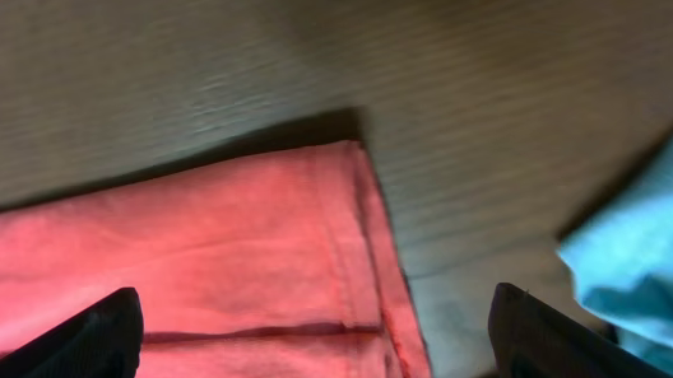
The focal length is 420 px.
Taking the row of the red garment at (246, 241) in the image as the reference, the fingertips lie below it.
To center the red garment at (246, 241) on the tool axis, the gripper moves 0.032 meters to the left and 0.041 meters down.
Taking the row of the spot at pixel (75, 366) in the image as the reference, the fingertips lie above it.
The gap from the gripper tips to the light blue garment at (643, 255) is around 0.163 meters.
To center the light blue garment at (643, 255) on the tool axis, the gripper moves 0.141 meters to the right and 0.035 meters down.
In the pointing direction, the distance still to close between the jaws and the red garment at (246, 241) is 0.092 meters.
